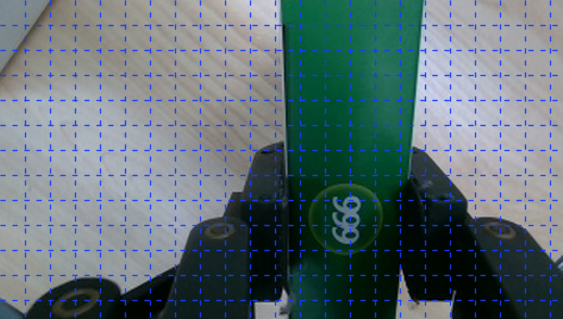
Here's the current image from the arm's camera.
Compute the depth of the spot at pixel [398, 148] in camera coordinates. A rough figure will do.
3 inches
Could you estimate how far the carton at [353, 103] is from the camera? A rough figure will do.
3 inches
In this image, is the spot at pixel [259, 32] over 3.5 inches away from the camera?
yes
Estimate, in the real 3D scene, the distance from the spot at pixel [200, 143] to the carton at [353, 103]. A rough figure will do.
6 inches
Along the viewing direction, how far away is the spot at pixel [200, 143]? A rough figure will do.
9 inches
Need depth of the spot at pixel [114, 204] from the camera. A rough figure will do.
9 inches
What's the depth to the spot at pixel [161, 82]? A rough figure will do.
9 inches
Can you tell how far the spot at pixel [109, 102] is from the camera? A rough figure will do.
9 inches
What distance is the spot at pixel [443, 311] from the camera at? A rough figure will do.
10 inches
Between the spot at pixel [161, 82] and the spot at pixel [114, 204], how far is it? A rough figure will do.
3 inches
